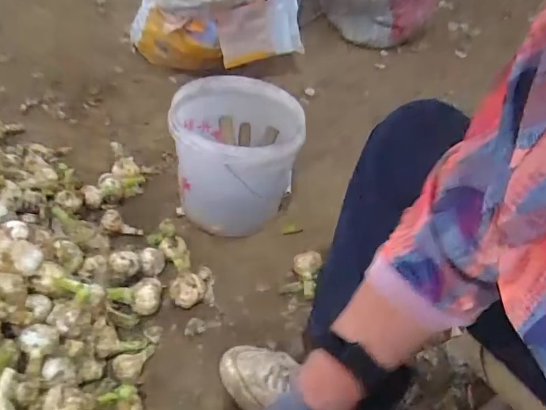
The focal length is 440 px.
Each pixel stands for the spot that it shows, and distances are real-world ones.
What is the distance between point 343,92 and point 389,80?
20.7 cm

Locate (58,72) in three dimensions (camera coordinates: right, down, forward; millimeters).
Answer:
(-559, -346, 1152)

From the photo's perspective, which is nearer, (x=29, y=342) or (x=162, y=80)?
(x=29, y=342)

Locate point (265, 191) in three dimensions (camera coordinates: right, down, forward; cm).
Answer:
(-1.3, -2.5, 79.0)

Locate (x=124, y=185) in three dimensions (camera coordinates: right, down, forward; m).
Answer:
(-0.296, -0.038, 0.880)

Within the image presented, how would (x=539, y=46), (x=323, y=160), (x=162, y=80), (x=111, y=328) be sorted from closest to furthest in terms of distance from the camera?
(x=539, y=46)
(x=111, y=328)
(x=323, y=160)
(x=162, y=80)

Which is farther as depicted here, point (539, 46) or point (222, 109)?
point (222, 109)

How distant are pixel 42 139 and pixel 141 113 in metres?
0.23

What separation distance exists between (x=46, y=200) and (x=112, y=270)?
0.666ft

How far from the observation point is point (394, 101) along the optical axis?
146.7 cm

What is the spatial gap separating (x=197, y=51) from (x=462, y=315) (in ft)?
3.21

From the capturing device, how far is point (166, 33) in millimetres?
1067

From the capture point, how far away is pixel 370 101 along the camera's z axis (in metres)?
1.36

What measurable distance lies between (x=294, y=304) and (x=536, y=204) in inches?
21.86

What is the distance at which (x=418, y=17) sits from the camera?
1496 mm

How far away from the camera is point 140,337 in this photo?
28.28 inches

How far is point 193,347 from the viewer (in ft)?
2.30

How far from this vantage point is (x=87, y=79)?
115.0 centimetres

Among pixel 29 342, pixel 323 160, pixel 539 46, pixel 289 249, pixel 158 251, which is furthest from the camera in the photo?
pixel 323 160

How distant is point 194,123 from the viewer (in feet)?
2.91

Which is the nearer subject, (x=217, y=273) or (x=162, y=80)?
(x=217, y=273)

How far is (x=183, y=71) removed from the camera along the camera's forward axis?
47.18 inches

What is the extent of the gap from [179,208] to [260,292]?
258 mm
